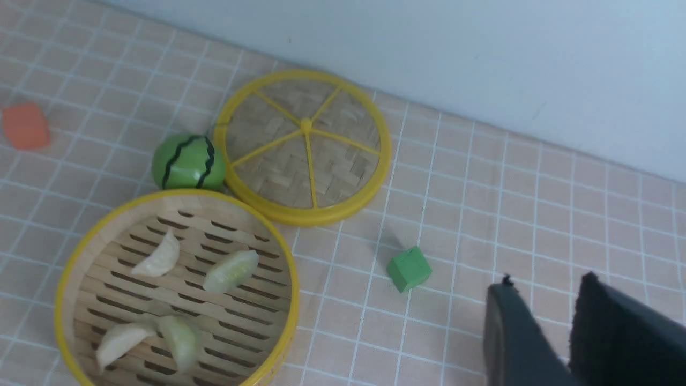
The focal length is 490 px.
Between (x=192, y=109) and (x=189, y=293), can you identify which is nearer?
(x=189, y=293)

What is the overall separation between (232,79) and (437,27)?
0.893 ft

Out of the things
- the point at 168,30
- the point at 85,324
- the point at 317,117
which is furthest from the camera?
the point at 168,30

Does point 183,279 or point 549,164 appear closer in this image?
point 183,279

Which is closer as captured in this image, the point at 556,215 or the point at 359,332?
the point at 359,332

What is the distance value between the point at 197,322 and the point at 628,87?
55.1cm

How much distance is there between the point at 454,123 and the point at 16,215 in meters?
0.542

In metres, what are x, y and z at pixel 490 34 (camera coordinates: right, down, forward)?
(0.157, -0.193, 0.560)

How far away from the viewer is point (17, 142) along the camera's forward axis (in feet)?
1.800

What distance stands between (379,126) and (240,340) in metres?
0.302

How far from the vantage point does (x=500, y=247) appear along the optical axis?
0.596m

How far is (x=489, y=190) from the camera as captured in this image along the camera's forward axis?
2.064 ft

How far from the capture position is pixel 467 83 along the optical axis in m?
0.632

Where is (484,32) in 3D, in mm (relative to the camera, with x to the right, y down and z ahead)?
(151, -195, 560)

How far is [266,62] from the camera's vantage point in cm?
66.6

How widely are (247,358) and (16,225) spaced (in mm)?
303

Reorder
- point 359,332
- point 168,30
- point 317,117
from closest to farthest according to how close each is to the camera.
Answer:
point 359,332
point 317,117
point 168,30

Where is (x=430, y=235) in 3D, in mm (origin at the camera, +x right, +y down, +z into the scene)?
(94, 41, 592)

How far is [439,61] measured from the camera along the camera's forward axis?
61.3cm

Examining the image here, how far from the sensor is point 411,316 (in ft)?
1.798

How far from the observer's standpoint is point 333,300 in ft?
1.789

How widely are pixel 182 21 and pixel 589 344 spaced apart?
2.258 feet

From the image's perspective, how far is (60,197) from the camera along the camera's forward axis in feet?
1.812
